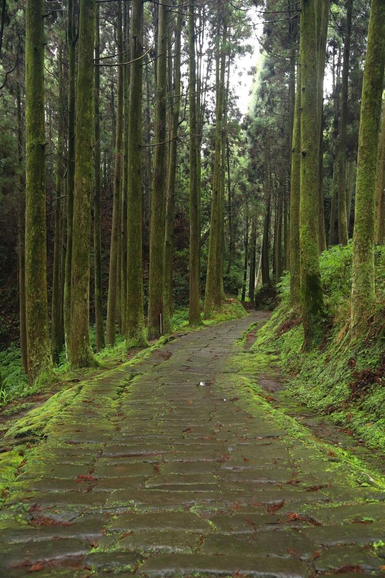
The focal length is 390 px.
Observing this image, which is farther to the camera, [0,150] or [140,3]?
[0,150]

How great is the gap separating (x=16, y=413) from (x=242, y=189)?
30.2 meters

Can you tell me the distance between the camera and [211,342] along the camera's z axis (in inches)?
506

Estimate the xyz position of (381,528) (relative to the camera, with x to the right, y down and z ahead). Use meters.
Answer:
(1.18, 1.50, 2.45)

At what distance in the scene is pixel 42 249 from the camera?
7453 millimetres

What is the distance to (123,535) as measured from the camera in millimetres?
2410

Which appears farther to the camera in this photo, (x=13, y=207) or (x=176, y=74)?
(x=13, y=207)

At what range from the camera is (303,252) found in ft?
26.0

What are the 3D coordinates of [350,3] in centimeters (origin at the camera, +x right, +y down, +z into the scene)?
(619, -1120, 1534)

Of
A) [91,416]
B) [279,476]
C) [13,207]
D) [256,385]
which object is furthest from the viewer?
[13,207]

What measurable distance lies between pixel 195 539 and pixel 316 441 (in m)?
2.33

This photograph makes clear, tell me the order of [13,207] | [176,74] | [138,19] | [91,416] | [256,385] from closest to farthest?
[91,416]
[256,385]
[138,19]
[176,74]
[13,207]

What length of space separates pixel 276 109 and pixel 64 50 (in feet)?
51.1

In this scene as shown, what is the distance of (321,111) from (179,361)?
11.1m

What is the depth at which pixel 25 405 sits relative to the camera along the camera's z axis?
616cm

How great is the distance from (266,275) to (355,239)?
27.8 metres

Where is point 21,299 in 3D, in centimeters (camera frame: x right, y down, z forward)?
(-798, 50, 1825)

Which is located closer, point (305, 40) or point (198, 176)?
point (305, 40)

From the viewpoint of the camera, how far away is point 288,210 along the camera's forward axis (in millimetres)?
28906

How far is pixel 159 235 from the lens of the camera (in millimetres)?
13172

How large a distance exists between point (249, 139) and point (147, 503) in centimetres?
3115

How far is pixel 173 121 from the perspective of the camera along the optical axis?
15.5 m

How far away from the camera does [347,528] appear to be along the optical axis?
248 cm
